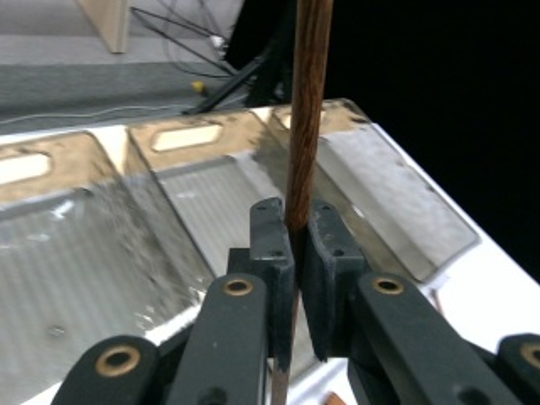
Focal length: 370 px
The surface at (188,37) is how far from the chopstick at (306,118) (cm)?
Answer: 215.5 cm
What's the 3D distance the surface at (174,291) to the surface at (27,240) (cm)?
Answer: 14.6 cm
Which is nearer to us in this shot, the chopstick at (306,118) or the surface at (174,291)?
Answer: The chopstick at (306,118)
How far does the surface at (5,264) sit from the surface at (537,382) (cm)?
Answer: 34.8 cm
Tell me the distance between the surface at (459,76) and the surface at (534,228). (Unit: cm)
Answer: 48.0 cm
Check whether the surface at (27,240) lies at a greater depth than the surface at (188,37). (Y/N)
Answer: N
How far into the scene is the surface at (459,76), counting from the camera (cm)?
Answer: 108.5 cm
